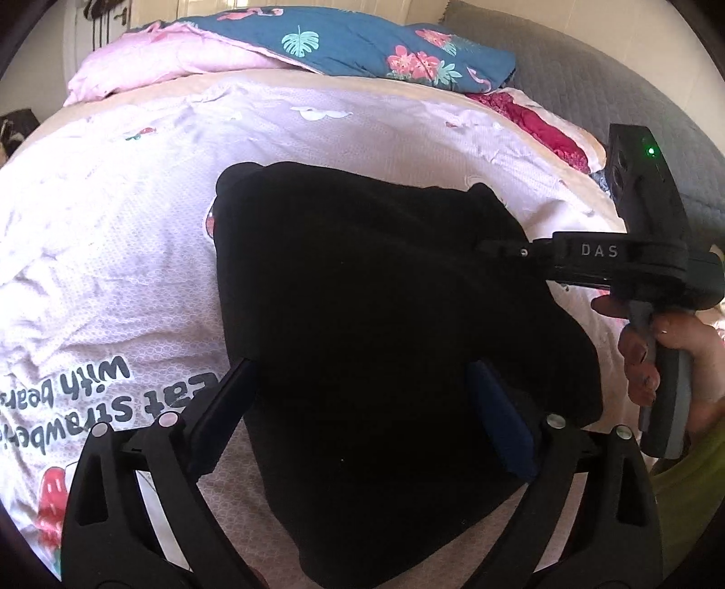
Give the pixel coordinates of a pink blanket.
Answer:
(181,63)

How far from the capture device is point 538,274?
0.154 metres

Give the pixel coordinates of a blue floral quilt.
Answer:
(362,41)

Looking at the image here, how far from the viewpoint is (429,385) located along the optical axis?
11.3 centimetres

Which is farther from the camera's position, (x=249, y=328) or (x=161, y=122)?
(x=161, y=122)

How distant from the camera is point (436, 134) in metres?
0.394

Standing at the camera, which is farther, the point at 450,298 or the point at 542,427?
the point at 450,298

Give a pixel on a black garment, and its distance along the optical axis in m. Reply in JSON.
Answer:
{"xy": [385, 326], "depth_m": 0.121}

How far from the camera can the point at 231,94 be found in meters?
0.370

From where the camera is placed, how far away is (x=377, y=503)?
0.293 ft

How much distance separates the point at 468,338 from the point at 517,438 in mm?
65

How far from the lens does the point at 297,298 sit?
0.404ft

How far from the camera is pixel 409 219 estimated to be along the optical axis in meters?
0.161

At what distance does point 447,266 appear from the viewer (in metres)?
0.144

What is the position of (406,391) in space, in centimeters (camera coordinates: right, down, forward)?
(1.9, 4.3, 11.1)

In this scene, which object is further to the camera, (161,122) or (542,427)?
(161,122)

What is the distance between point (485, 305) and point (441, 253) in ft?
0.125

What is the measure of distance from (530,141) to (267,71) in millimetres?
841

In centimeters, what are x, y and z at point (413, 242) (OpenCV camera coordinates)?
(2.8, -2.5, 15.2)

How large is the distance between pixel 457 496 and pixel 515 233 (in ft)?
0.580

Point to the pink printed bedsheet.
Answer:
[113,253]

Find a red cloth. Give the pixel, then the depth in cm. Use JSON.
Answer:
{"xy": [538, 127], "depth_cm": 73.0}
